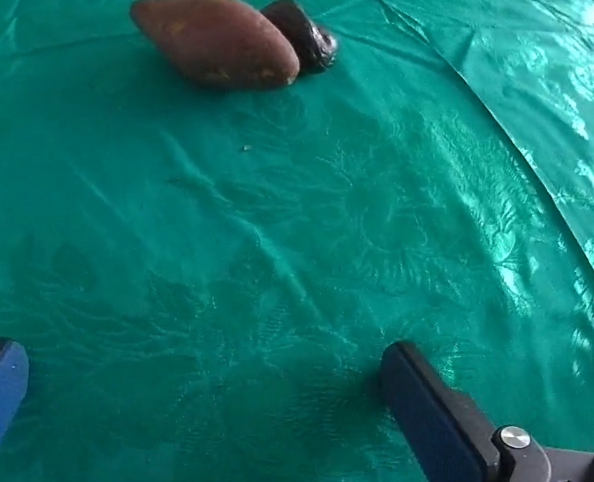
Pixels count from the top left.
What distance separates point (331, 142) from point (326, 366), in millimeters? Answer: 89
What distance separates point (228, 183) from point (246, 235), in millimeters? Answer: 22
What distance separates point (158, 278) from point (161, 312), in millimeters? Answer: 11
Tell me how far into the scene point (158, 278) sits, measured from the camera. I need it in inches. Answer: 4.8
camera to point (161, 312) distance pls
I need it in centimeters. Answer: 11.8
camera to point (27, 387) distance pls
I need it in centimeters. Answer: 9.6
